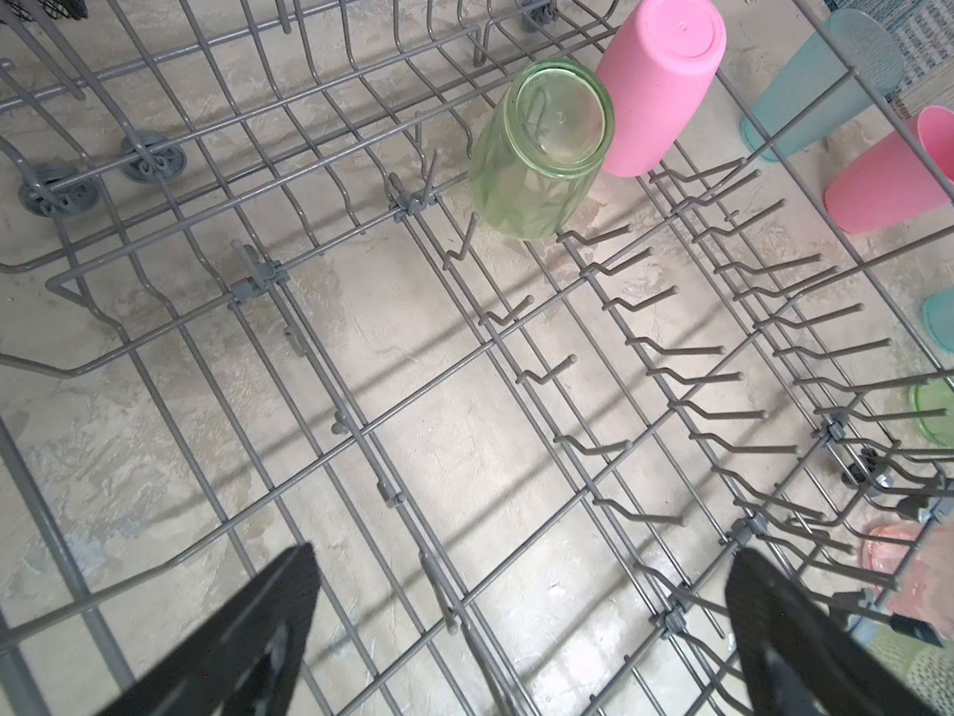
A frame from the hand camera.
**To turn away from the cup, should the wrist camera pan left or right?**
left

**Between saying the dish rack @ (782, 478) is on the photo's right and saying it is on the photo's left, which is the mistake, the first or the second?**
the second

